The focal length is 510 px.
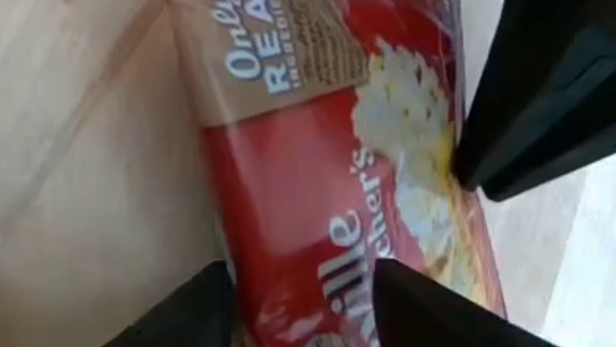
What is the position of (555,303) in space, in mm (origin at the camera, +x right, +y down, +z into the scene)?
(99, 52, 215)

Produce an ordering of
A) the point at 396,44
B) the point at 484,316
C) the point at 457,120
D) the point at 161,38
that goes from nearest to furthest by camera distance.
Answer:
the point at 484,316 < the point at 161,38 < the point at 396,44 < the point at 457,120

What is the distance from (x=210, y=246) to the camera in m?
0.108

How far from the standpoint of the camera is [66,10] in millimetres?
90

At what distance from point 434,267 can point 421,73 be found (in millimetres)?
51

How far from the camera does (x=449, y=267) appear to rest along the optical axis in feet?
0.481

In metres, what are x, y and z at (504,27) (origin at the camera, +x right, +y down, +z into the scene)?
(0.051, -0.038, 0.142)

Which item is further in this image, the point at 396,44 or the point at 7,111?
the point at 396,44

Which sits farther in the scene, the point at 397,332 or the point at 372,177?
the point at 372,177

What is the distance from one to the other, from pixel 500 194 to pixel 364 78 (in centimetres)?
6.4

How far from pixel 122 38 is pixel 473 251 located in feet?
0.387

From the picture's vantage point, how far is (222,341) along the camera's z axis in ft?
0.285

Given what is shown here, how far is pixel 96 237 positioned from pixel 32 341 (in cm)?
2.1

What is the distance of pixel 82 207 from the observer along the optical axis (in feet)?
0.297

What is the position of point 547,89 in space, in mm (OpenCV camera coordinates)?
(59, -21, 135)

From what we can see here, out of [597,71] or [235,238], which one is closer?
[235,238]

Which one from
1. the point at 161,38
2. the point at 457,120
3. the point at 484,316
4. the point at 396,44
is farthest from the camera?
the point at 457,120

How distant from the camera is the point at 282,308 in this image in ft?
0.323

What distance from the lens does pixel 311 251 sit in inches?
4.05

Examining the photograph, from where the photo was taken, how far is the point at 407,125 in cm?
13.0

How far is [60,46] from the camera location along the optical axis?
0.291ft

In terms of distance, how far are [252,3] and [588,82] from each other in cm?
9.4
